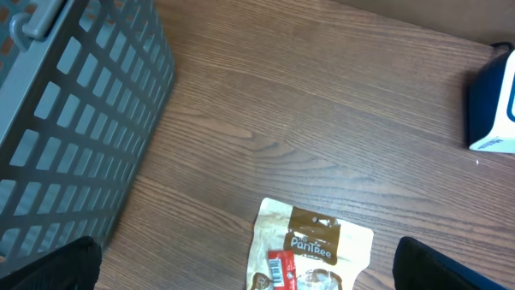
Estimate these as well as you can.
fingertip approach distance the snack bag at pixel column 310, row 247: 20.3 centimetres
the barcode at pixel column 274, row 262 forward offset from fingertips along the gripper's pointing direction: 19.2 centimetres
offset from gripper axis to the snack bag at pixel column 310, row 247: 9.0 centimetres right / 19.8 centimetres down
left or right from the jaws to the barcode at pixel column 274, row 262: Right
